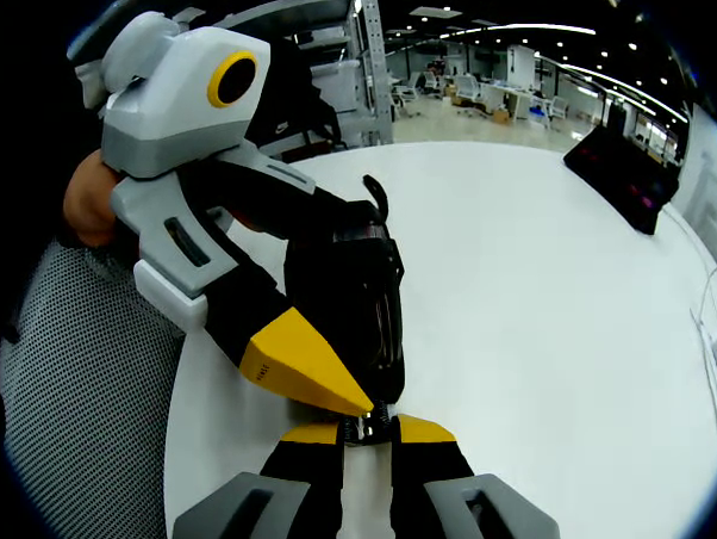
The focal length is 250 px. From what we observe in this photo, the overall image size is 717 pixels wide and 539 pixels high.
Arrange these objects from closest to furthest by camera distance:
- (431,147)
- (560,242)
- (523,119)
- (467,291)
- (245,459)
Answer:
1. (245,459)
2. (467,291)
3. (560,242)
4. (431,147)
5. (523,119)

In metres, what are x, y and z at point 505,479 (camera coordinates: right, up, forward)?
(0.079, -0.111, 0.082)

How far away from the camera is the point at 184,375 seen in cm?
15.1

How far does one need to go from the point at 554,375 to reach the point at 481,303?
0.074 meters

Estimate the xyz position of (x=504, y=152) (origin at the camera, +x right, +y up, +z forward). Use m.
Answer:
(0.246, 0.209, 0.349)

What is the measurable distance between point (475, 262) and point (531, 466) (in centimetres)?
15.6

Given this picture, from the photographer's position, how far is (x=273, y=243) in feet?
0.843

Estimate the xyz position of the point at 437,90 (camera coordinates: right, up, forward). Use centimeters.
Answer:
(134.9, 323.7, 351.0)

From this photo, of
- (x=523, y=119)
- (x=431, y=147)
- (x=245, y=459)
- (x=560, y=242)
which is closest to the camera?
(x=245, y=459)

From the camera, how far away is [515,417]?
10.6cm

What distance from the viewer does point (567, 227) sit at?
20.7cm

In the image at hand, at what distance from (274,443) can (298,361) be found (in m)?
0.086

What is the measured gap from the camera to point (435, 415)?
118mm

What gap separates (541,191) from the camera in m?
0.257

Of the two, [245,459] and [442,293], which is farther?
[442,293]

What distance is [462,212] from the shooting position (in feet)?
0.767

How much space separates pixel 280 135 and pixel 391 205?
36.87 inches

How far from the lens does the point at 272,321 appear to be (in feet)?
0.261

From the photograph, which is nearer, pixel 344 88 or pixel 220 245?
pixel 220 245

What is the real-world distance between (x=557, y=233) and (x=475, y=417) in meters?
0.209

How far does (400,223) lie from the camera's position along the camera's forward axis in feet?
0.760

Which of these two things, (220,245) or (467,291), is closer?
(220,245)

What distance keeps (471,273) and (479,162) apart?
228 millimetres
